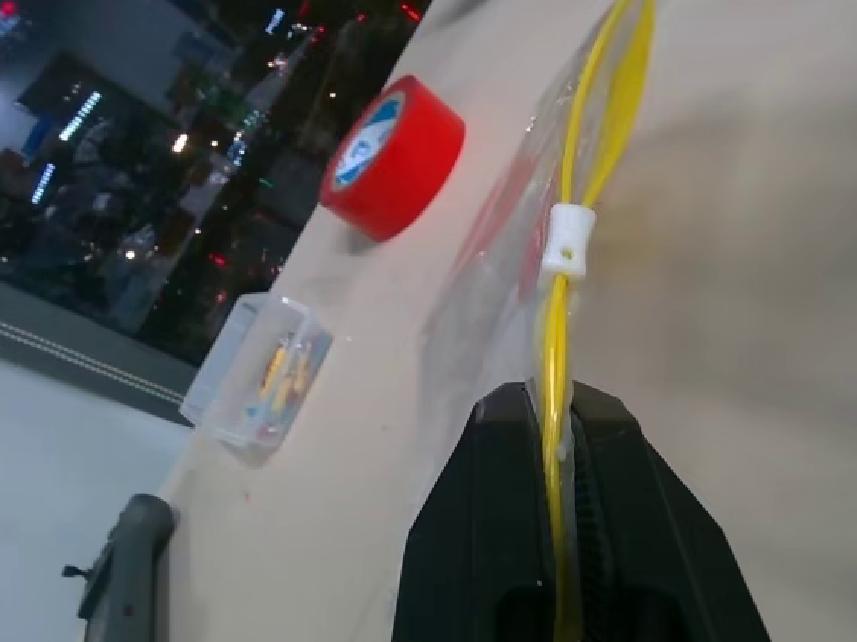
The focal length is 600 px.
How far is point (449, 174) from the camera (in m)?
0.388
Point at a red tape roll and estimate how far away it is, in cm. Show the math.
Position in the image: (396, 157)
Edge pixels: (348, 221), (439, 101)
Span in pixels = √((439 − 348)² + (221 − 101)²) = 151 px
Physical span ≈ 9.9 cm
Depth = focal length × physical span / span in pixels = 600 × 9.9 / 151 = 39.3 cm
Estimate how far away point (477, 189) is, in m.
0.347
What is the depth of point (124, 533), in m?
0.413
